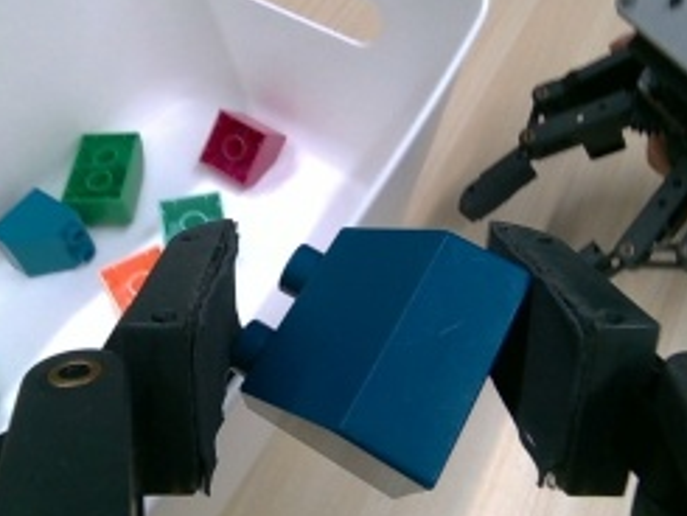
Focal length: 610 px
Is the dark blue brick at (388, 349) nearer the camera than point (91, 265), or is it the reverse?
1: the dark blue brick at (388, 349) 2: point (91, 265)
1

Which is at a greater distance from the camera, point (74, 265) or point (517, 349)?
1: point (517, 349) 2: point (74, 265)
2

Of point (141, 77) and point (340, 424), which has the smaller depth?
1: point (141, 77) 2: point (340, 424)
2

Give me the depth of point (113, 494).
1: 2.5 cm 2: 10.1 cm 3: 5.0 cm
3

how far is the dark blue brick at (388, 349) from point (340, 424) in real life
1.0 cm

How far is point (321, 486) away from point (517, 349)?
1: 62.4 cm 2: 20.7 cm 3: 35.9 cm 4: 108.3 cm
2

